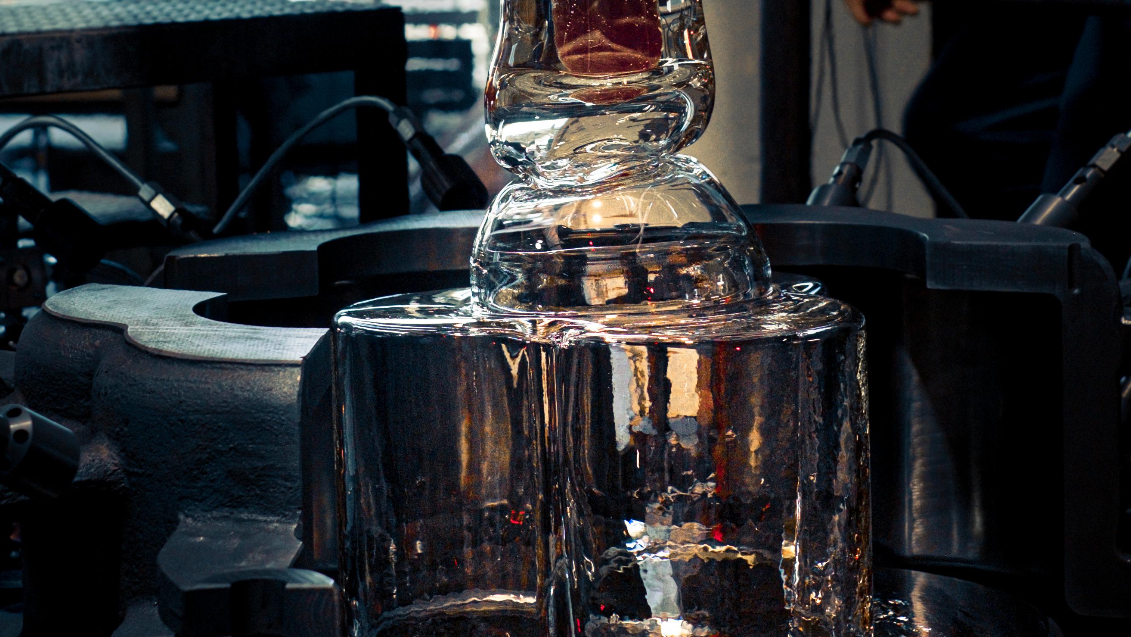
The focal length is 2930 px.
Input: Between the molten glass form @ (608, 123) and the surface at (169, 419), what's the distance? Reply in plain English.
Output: 0.41 meters
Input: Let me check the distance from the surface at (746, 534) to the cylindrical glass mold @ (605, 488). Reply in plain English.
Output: roughly 0.11 meters
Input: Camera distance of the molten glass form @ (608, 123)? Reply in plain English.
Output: Close to 2.15 meters.
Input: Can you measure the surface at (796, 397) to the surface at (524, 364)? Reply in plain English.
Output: 0.19 meters or so.
